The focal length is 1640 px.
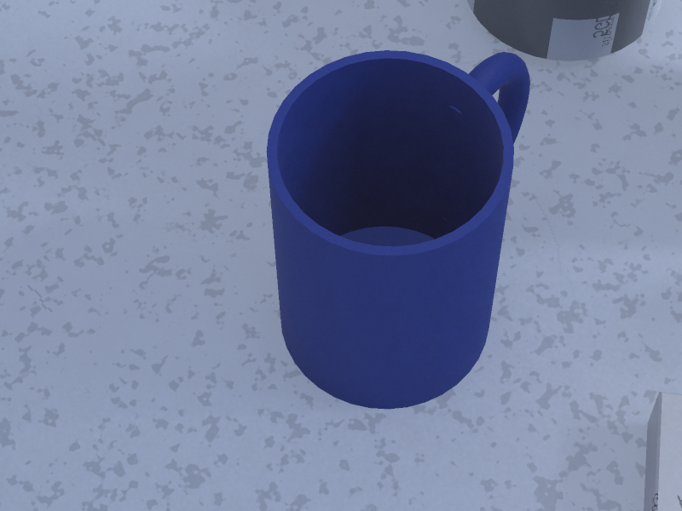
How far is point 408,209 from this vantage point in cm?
56.3

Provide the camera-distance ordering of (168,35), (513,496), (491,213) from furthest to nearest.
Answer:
(168,35) > (513,496) > (491,213)

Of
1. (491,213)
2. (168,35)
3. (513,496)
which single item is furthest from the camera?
(168,35)

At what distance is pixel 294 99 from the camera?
484 millimetres

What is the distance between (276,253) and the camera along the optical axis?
50.9cm

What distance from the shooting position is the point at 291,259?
48.9 centimetres

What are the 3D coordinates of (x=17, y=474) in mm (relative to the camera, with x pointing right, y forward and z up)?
(-105, 533, -71)

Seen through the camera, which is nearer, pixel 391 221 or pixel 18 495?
pixel 18 495

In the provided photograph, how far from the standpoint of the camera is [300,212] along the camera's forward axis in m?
0.464

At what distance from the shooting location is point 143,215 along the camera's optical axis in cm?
58.3

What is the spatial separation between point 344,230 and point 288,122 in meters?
0.092

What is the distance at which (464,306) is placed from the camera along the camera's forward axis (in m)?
0.500

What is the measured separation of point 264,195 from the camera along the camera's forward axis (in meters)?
0.587

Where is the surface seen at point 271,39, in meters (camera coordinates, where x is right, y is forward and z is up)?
(-0.026, 0.622, 0.082)

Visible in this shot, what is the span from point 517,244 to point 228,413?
0.119 meters

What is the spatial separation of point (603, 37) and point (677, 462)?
6.75 inches

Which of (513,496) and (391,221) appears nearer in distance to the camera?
(513,496)

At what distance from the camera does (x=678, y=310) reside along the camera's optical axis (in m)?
0.562

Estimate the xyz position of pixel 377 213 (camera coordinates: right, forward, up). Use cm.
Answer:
(1.3, 56.7, 1.5)

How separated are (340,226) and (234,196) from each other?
1.72 inches

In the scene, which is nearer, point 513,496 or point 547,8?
point 513,496

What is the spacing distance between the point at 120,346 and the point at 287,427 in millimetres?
65
